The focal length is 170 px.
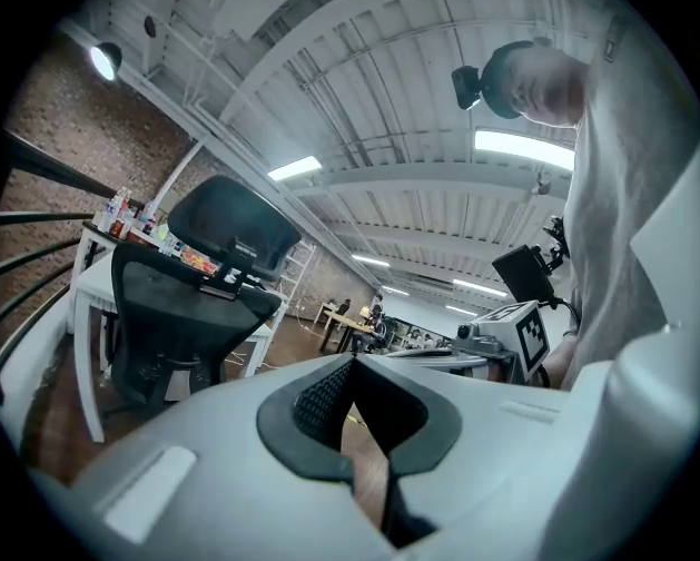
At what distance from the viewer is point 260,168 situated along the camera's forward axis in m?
2.656

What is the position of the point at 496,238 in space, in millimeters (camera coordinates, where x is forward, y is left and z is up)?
(2305, -2530, 707)

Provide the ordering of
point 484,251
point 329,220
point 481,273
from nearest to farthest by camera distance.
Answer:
point 484,251
point 481,273
point 329,220

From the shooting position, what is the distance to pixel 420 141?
1500mm

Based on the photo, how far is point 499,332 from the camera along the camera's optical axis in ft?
0.452

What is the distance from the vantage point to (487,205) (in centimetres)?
183.6

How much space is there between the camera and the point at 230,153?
227.5cm

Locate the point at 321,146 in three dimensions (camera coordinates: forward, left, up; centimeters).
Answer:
(212.1, 44.2, 203.2)

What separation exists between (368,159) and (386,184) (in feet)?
1.593

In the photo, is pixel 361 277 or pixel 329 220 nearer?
pixel 329 220

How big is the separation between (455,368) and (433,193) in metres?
2.708

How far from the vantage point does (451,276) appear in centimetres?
413.3

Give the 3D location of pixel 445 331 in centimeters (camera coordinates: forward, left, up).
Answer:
(428.3, -269.3, -144.2)

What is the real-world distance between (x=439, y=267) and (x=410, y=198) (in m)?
2.562

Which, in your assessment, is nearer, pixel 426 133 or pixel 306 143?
pixel 426 133

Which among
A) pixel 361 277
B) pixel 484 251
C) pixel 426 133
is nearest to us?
pixel 426 133

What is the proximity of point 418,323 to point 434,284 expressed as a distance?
1204 mm

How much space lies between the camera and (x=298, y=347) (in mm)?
2773

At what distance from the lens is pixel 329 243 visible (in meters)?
4.916

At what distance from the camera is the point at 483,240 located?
2544mm

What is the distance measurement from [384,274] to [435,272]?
4.881 feet

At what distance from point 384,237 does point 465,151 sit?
7.930ft
